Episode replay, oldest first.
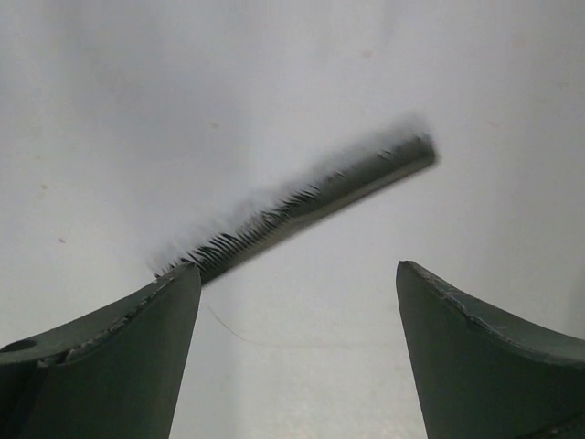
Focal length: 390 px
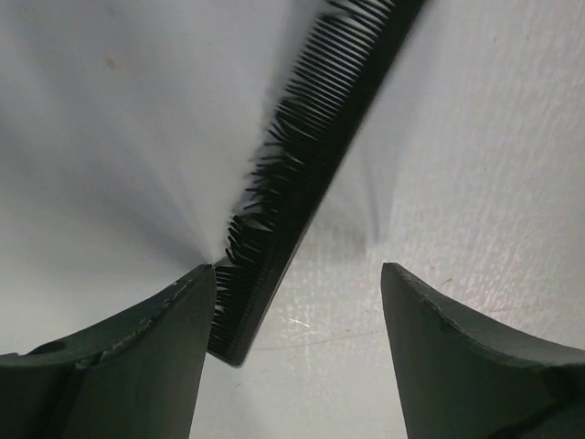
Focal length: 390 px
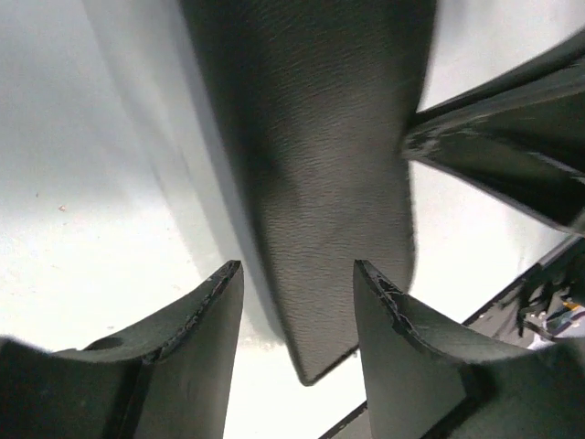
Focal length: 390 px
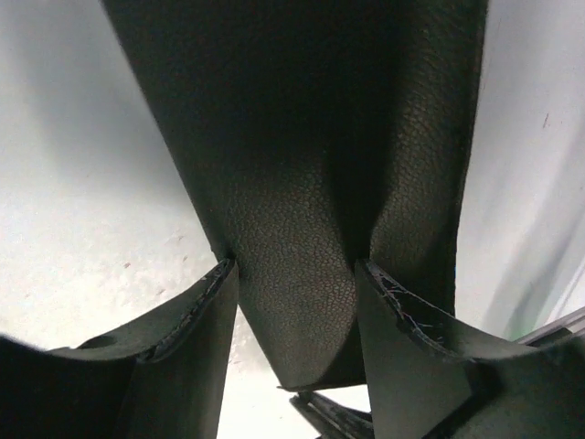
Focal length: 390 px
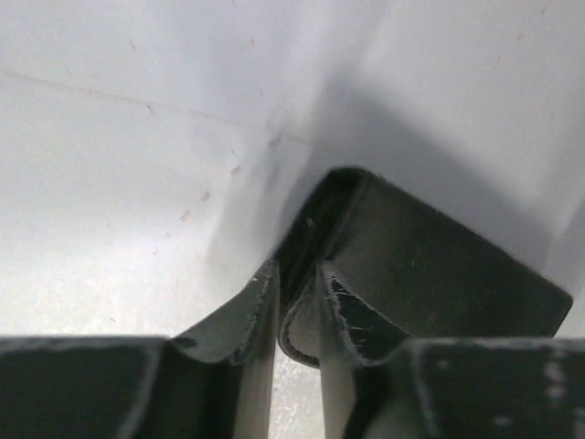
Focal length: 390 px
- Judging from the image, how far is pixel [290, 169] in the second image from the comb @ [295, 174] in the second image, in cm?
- 0.2 cm
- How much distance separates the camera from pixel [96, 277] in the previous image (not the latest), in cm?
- 14.7 cm
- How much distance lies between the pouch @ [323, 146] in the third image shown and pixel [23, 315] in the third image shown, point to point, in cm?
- 13.0 cm
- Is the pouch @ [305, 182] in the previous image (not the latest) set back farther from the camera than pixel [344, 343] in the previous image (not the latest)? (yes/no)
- No
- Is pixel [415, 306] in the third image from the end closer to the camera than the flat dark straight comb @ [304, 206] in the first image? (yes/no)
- Yes
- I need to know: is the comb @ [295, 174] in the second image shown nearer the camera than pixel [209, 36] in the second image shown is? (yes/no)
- No
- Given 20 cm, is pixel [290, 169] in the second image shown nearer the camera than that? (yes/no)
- Yes
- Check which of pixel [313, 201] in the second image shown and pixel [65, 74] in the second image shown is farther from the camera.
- Pixel [313, 201] in the second image shown
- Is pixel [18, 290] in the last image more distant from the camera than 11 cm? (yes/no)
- Yes
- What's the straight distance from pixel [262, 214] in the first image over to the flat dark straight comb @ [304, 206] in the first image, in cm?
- 2.5 cm
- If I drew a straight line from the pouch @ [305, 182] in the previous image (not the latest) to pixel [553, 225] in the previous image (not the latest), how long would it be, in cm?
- 26.7 cm
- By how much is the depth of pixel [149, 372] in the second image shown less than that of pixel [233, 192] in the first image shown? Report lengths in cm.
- 13.7 cm
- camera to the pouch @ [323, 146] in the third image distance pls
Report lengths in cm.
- 16.4 cm
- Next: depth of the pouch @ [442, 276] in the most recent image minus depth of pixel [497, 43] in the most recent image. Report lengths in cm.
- 3.8 cm
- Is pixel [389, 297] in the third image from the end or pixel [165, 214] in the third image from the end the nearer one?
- Pixel [389, 297] in the third image from the end
